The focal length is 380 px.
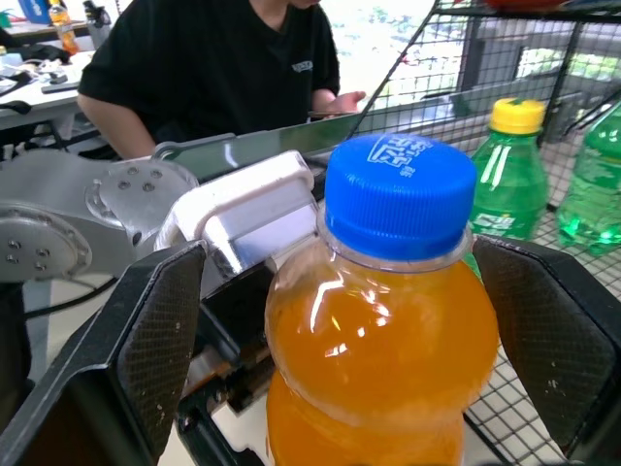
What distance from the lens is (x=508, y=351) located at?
8.4cm

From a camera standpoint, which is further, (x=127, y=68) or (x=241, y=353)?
(x=127, y=68)

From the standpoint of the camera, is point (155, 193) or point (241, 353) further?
point (155, 193)

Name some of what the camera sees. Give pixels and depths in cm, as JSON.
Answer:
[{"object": "person", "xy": [214, 58], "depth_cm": 77.6}]

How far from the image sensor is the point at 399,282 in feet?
0.239

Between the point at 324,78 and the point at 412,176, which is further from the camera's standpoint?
the point at 324,78

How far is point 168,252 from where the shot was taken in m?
0.083

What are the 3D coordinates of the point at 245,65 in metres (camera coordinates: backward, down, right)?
(-0.805, -0.350, -0.128)

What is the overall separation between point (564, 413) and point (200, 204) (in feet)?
0.308

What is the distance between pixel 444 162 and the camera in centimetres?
6.8

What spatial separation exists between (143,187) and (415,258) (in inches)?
6.40

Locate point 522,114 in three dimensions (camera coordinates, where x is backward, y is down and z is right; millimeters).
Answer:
(-230, -71, 132)

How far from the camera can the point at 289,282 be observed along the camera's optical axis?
91mm

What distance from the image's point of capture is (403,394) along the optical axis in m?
0.079

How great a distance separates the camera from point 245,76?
0.816 meters

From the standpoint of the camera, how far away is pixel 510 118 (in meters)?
0.233

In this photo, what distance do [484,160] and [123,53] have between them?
0.742 meters

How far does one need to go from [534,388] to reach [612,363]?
0.022 m
